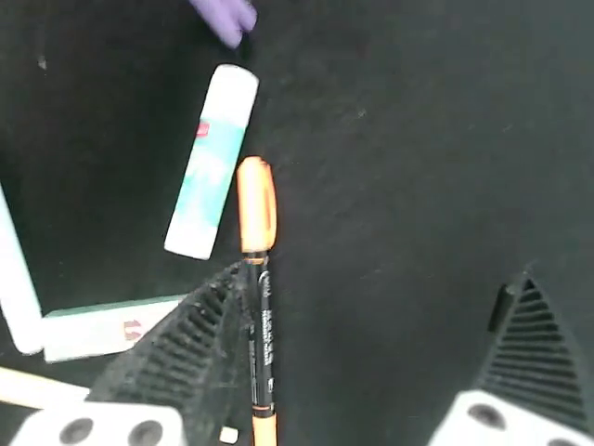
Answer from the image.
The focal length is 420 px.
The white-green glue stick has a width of 2.0 cm.
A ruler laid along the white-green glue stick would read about 8.7 cm.
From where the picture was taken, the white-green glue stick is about 18.2 cm away.
